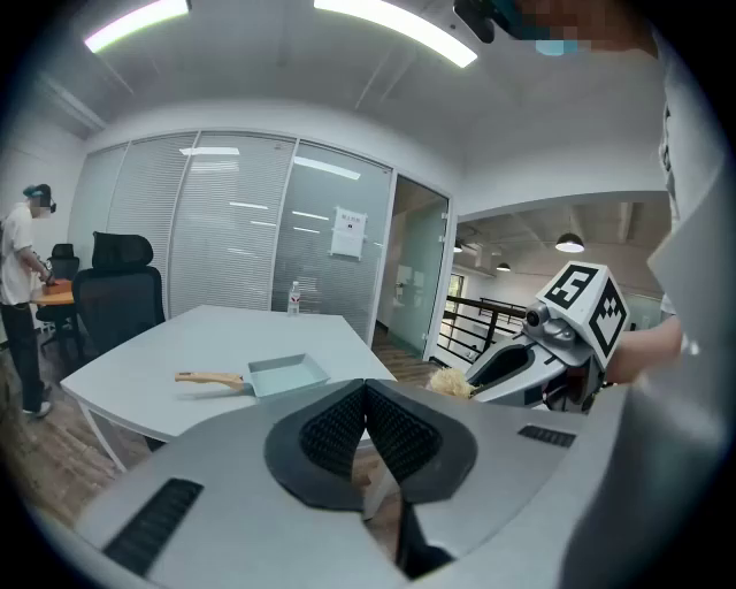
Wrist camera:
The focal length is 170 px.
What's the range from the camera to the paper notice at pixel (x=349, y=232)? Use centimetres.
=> Roughly 159.5 cm.
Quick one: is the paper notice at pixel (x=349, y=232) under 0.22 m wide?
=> No.
